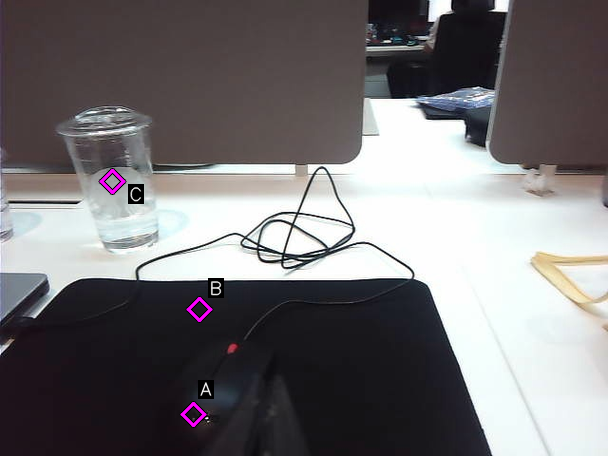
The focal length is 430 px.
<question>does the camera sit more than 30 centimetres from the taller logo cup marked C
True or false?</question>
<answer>True</answer>
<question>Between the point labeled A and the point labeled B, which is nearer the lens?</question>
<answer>The point labeled A</answer>
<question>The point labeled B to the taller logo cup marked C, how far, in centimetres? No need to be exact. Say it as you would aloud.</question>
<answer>Eighteen centimetres</answer>
